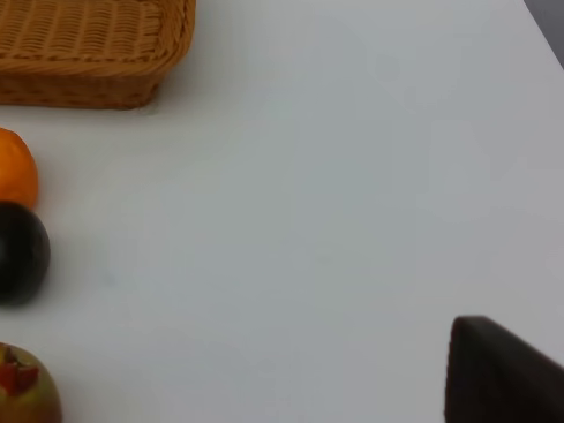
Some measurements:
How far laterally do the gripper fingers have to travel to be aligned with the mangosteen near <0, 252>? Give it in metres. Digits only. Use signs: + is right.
-0.112
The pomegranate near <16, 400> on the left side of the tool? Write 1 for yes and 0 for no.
1
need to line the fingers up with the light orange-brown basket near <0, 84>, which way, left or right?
left
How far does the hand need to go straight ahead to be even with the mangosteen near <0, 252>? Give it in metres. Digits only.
0.250
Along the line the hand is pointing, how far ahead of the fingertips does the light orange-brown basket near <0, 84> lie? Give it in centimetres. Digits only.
41.0
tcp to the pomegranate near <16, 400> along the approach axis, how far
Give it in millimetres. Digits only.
159
